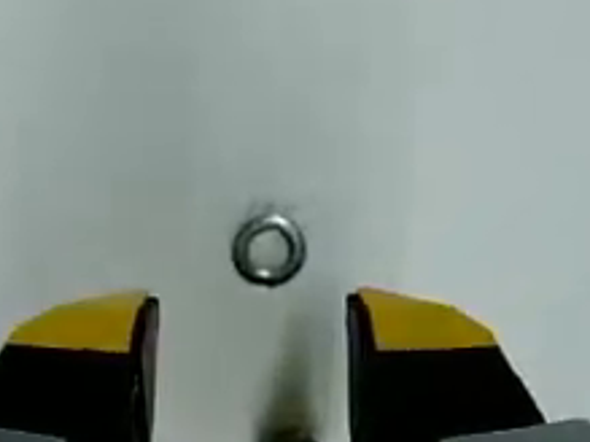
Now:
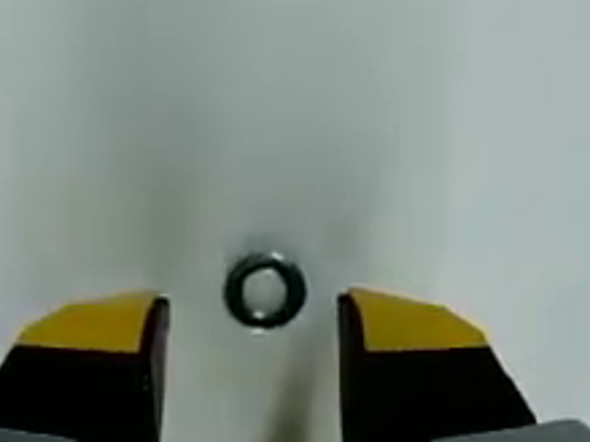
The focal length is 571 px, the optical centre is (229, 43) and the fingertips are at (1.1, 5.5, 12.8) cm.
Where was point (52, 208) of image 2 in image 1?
[66, 191]
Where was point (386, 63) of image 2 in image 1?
[376, 52]
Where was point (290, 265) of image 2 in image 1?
[292, 229]
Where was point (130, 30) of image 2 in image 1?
[143, 22]
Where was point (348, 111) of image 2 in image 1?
[342, 96]
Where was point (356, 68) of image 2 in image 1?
[349, 57]
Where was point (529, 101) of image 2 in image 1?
[505, 90]
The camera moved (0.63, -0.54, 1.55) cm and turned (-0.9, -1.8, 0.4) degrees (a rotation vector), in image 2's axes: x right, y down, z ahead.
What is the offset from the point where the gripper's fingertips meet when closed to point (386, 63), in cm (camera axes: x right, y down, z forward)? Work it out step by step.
In image 1: (376, 52)
Lens distortion: small
Corrected for the turn = (376, 52) rotated by (0.9, 1.8, -0.4) degrees = (395, 42)
Parallax in y = 42 - 63 = -21 px
Pixels from centre = 42 - 43 = -1 px
Depth = (focal length * move down - pixels from centre * move ahead) / parallax = (571 * (-0.54) - (-1) * 1.55) / (-21) = (-308.34 - (-1.55)) / (-21) = -306.79 / (-21) = 14.6 cm
Right of the camera = (x - centre x) * depth / focal length = (386 - 229) * 14.6 / 571 = 4.0 cm
Down from the camera = (y - centre y) * depth / focal length = (63 - 43) * 14.6 / 571 = 0.5 cm
Offset = (right, down, depth) - fingertips = (4.0, 0.5, 14.6) - (1.1, 5.5, 12.8) = (2.9, -5.0, 1.8) cm
Between the fingers? no
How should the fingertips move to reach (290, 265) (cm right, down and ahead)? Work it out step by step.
In image 1: (292, 229)
Lens distortion: large, but it has little effect on this depth
Corrected for the turn = (292, 229) rotated by (0.9, 1.8, -0.4) degrees = (311, 219)
Parallax in y = 219 - 265 = -46 px
Pixels from centre = 219 - 43 = 176 px
Depth = (focal length * move down - pixels from centre * move ahead) / parallax = (571 * (-0.54) - 176 * 1.55) / (-46) = (-308.34 - 272.8) / (-46) = -581.14 / (-46) = 12.6 cm
Right of the camera ≈ 1.4 cm
Down from the camera ≈ 5.2 cm
Offset = (right, down, depth) - fingertips = (1.4, 5.2, 12.6) - (1.1, 5.5, 12.8) = (0.3, -0.3, -0.2) cm
Between the fingers? yes
